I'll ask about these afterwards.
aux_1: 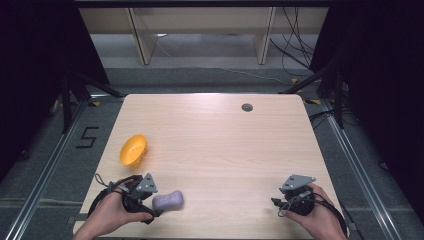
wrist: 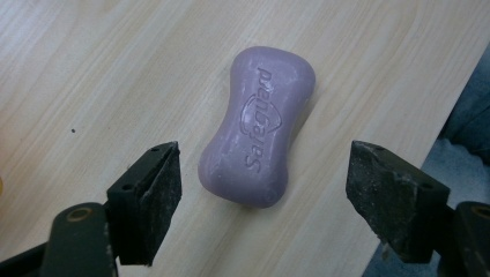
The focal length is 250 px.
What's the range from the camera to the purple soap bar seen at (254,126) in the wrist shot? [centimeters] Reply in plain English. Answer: Looking through the camera, the purple soap bar seen at (254,126) in the wrist shot is about 13.5cm away.
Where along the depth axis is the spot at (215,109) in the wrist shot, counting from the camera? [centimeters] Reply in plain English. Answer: The spot at (215,109) in the wrist shot sits 17.0cm from the camera.
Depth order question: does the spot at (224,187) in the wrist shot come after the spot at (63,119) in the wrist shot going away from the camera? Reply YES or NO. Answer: NO.
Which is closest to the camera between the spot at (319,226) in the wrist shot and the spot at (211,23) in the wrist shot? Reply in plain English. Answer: Of the spot at (319,226) in the wrist shot and the spot at (211,23) in the wrist shot, the shallower in depth is the spot at (319,226) in the wrist shot.
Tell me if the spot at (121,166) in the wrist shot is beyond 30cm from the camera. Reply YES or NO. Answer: NO.
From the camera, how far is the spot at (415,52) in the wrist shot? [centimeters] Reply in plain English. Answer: The distance between the lens and the spot at (415,52) in the wrist shot is 17.3cm.
